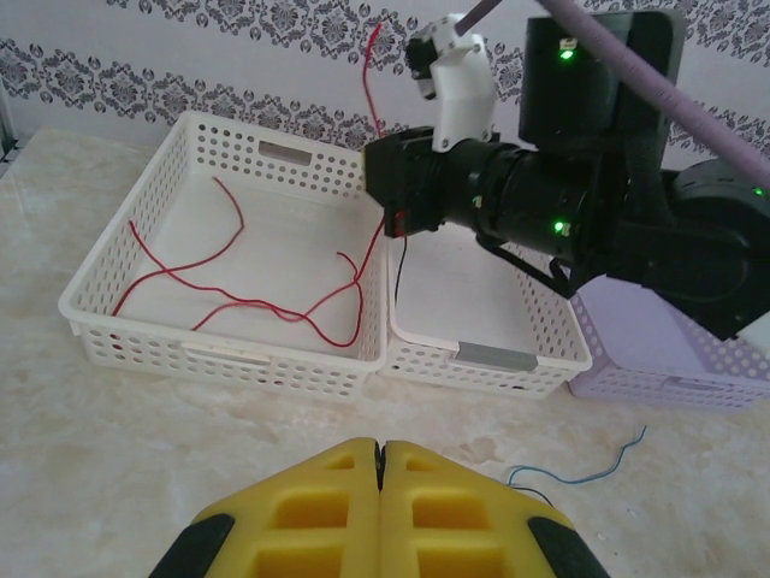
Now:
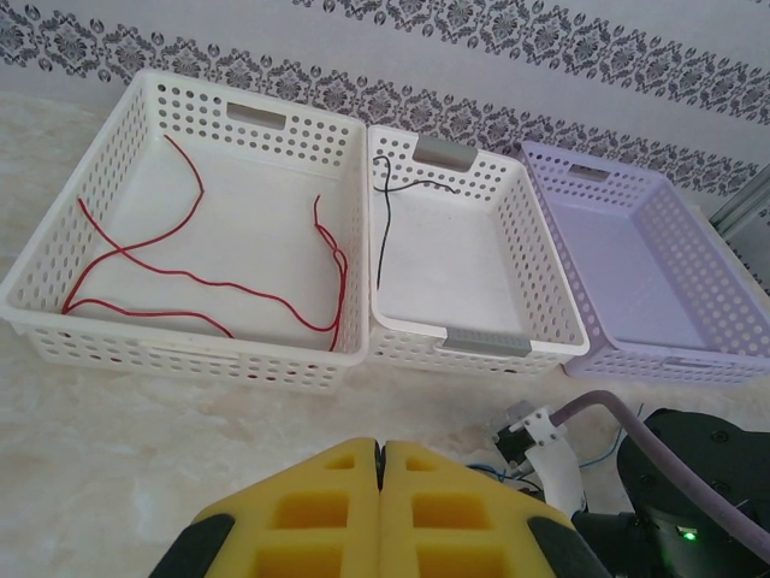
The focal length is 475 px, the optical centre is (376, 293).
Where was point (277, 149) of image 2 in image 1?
[302, 183]
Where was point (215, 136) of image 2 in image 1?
[247, 171]
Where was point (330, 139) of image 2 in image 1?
[351, 174]
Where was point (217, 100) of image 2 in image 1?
[250, 139]
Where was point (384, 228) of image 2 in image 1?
[401, 253]
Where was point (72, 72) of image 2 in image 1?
[123, 114]
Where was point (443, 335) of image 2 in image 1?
[455, 348]
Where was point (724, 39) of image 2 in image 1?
[711, 90]
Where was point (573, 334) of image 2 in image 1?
[577, 352]
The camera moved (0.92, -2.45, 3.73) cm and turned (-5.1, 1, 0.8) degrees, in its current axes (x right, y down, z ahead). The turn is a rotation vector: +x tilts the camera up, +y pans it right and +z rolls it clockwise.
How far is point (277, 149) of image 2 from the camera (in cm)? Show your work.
Match in image 1: (302, 183)
Lens distortion: small
Corrected for the turn = (302, 183) rotated by (5.1, -1, -0.8) degrees = (290, 138)
Disparity in x = 290 − 277 = 13 px
Pixels from centre = 290 − 376 = -86 px
Depth = (focal length × move right − pixels from centre × move ahead) / disparity = (475 × 0.92 − (-86) × 3.73) / 13 = (437 − (-320.78)) / 13 = 757.78 / 13 = 58.3 cm
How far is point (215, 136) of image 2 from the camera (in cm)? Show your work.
Match in image 1: (247, 171)
Lens distortion: small
Corrected for the turn = (247, 171) rotated by (5.1, -1, -0.8) degrees = (232, 126)
Disparity in x = 232 − 215 = 17 px
Pixels from centre = 232 − 376 = -144 px
Depth = (focal length × move right − pixels from centre × move ahead) / disparity = (475 × 0.92 − (-144) × 3.73) / 17 = (437 − (-537.12)) / 17 = 974.12 / 17 = 57.3 cm
